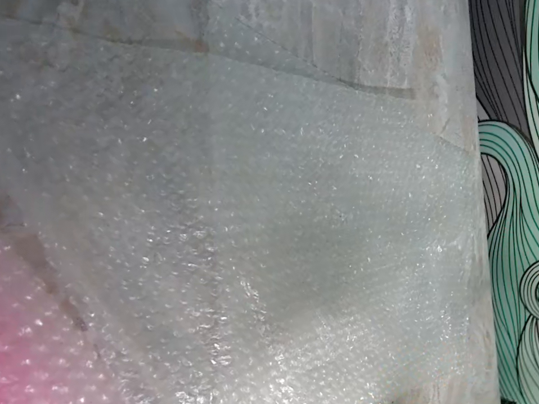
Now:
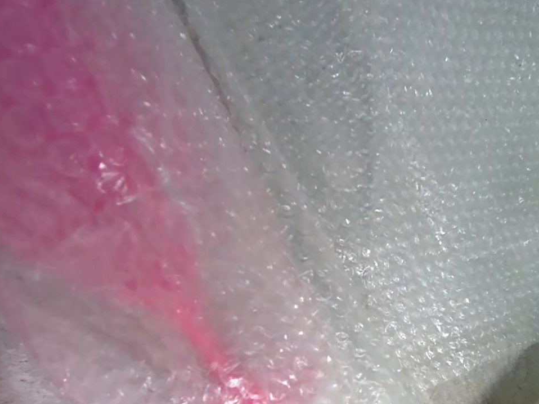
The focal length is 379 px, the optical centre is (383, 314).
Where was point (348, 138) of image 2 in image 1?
[195, 300]
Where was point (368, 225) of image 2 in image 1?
[217, 370]
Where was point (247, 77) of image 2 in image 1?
[95, 267]
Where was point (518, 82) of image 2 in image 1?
[339, 229]
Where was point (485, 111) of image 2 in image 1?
[314, 256]
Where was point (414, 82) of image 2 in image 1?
[253, 245]
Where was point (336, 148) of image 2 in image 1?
[183, 310]
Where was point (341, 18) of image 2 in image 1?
[185, 205]
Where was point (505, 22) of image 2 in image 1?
[327, 187]
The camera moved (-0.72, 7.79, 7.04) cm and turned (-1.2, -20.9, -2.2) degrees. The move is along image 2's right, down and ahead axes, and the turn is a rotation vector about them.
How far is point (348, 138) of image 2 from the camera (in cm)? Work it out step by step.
Same point in image 1: (195, 300)
Lens distortion: small, but non-square pixels can throw off triangulation
Estimated depth ≈ 22.0 cm
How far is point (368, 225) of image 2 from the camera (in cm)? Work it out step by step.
Same point in image 1: (217, 370)
Lens distortion: small, but non-square pixels can throw off triangulation
Estimated depth ≈ 23.1 cm
